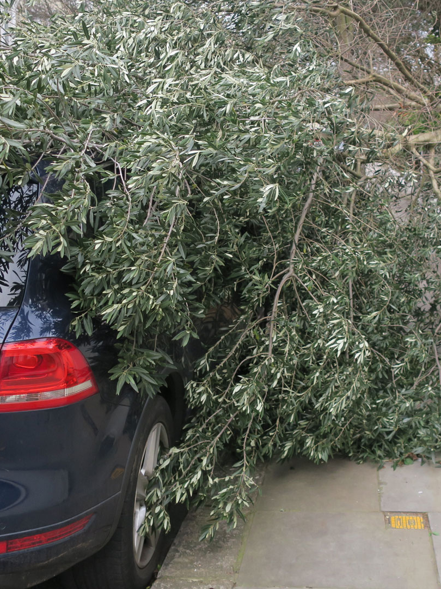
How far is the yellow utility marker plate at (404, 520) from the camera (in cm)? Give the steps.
Endpoints: (384, 520), (428, 521)
Real size ≈ 21.7 cm
Apparent size = sqrt((428 - 384)^2 + (521 - 520)^2) = 44 px
Focal length ≈ 760 px
Distance = focal length * real size / apparent size = 760 * 21.7 / 44 = 374.8 cm
